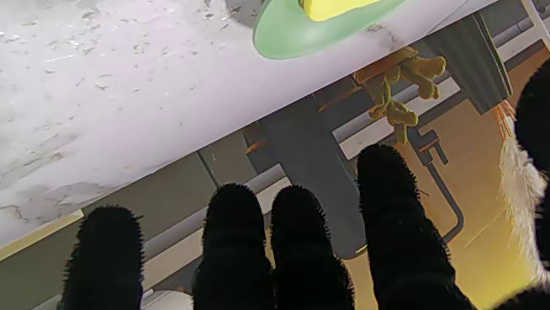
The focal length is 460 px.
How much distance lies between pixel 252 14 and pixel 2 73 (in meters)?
0.128

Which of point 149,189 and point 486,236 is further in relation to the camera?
point 486,236

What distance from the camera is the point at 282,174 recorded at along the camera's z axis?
0.587 metres

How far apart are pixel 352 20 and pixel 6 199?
269mm

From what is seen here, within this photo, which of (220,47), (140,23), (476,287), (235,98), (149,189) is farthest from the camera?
(476,287)

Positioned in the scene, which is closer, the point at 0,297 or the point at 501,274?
the point at 0,297

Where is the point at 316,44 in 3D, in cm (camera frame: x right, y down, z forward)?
(2.9, -7.6, 30.8)

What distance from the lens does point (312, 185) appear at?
597 mm

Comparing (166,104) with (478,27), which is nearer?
(166,104)

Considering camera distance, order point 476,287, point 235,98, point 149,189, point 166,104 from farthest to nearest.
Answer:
point 476,287 > point 149,189 > point 235,98 > point 166,104

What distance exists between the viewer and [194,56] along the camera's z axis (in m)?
0.272

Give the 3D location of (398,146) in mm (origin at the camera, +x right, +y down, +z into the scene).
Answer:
(180, -12, 654)

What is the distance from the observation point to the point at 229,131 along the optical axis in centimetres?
53.8

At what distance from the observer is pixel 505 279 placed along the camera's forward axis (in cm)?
68.3

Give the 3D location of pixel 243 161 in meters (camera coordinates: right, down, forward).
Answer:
(-0.037, 0.007, 0.573)

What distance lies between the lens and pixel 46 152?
0.954 feet

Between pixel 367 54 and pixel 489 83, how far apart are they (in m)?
0.299

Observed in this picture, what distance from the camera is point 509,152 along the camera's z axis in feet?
2.355

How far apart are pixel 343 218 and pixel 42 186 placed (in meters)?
0.368

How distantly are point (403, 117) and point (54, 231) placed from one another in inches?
18.33

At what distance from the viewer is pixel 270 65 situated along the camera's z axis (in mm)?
372

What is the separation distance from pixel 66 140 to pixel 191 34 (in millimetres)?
109

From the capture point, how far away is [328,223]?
599 mm
